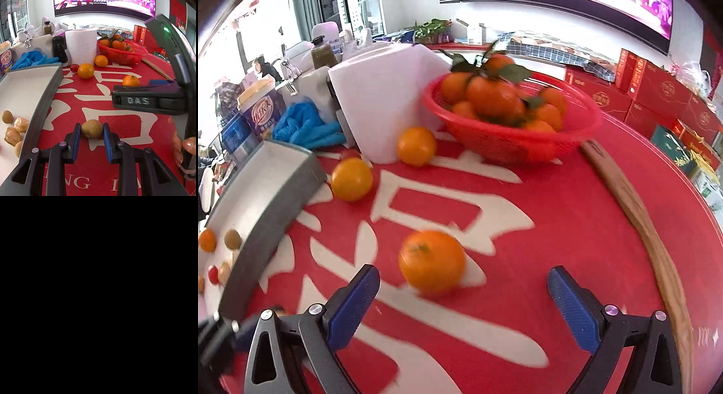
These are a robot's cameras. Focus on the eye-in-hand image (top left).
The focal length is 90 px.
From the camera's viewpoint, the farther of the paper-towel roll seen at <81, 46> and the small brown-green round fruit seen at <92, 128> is the paper-towel roll.
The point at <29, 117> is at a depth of 12.7 cm.
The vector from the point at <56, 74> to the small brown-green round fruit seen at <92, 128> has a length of 12.4 cm.
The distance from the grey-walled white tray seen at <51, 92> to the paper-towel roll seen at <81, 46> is 12.5 cm.
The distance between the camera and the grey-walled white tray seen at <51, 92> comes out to 14.9 cm.
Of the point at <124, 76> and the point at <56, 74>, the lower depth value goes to the point at <56, 74>.
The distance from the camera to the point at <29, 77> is 19.8 cm.
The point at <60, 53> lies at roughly 22.6 cm from the camera.
